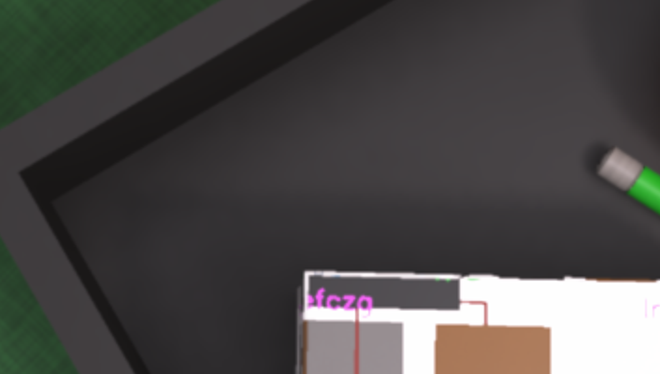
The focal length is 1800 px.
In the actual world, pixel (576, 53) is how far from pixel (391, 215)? About 2.8 in.
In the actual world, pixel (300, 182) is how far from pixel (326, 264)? About 1.0 in.
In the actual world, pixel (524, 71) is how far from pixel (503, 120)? About 0.6 in.
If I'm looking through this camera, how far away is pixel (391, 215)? About 20.5 in.
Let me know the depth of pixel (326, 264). About 20.4 in.
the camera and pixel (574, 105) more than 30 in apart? Nope.
